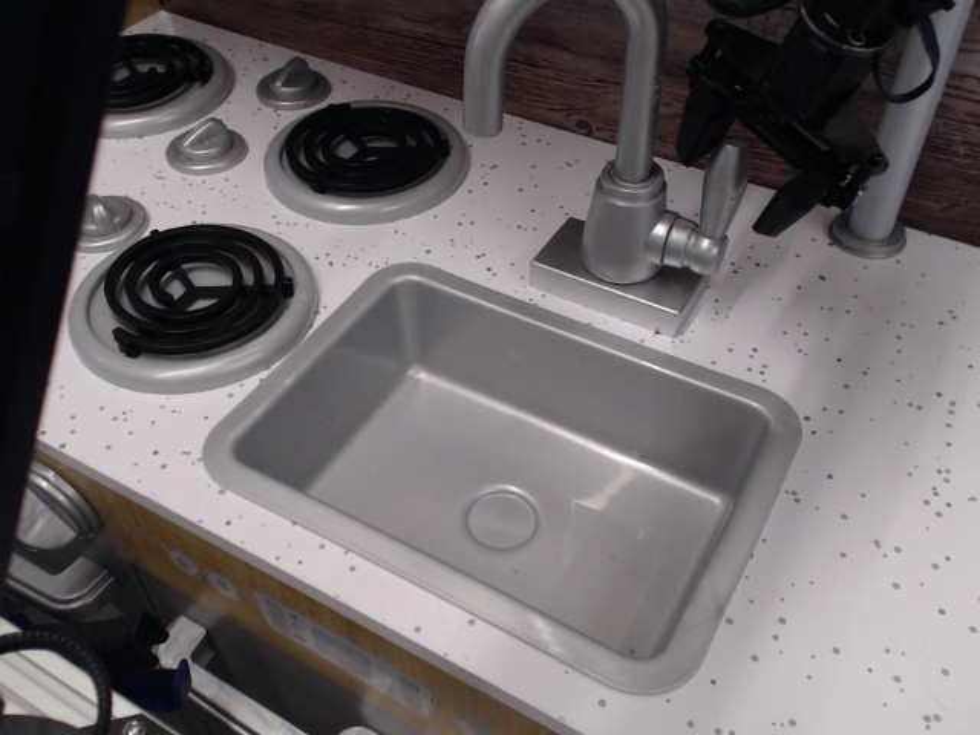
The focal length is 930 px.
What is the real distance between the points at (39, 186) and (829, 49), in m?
0.320
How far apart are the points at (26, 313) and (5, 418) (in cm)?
2.0
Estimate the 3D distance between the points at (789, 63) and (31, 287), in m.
0.338
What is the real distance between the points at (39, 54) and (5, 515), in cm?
8.1
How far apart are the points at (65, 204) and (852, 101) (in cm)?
36.8
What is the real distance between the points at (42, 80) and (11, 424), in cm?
5.8
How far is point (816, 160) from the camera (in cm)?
42.0
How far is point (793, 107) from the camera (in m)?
0.403
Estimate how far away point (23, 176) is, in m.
0.133
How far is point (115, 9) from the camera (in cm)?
13.0
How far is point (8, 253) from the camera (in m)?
0.138
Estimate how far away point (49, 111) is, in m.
0.131
